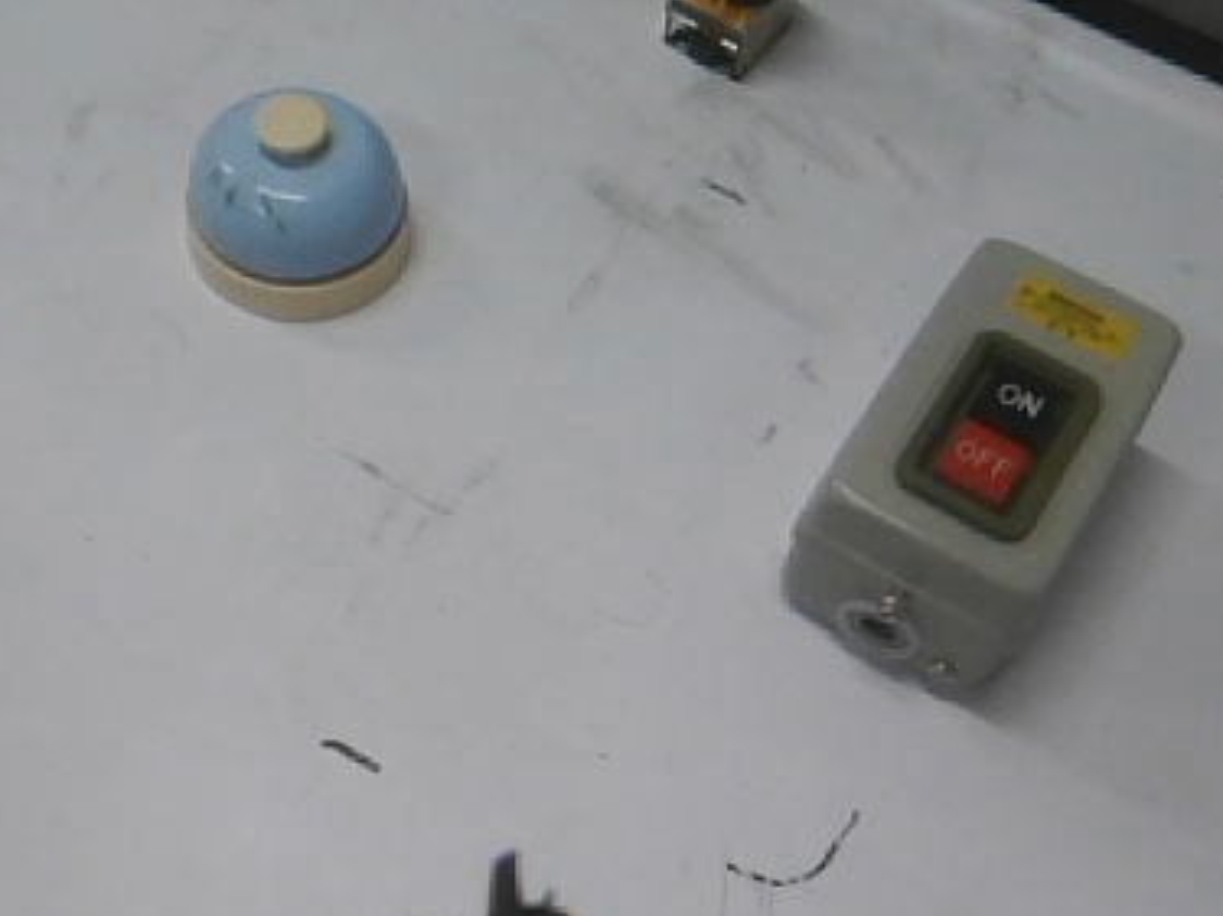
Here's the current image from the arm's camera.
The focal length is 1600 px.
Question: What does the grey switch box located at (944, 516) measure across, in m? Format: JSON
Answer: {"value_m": 0.055}

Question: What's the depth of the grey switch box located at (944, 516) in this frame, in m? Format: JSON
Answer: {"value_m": 0.364}

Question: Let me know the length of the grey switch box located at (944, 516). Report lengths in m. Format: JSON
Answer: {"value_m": 0.107}

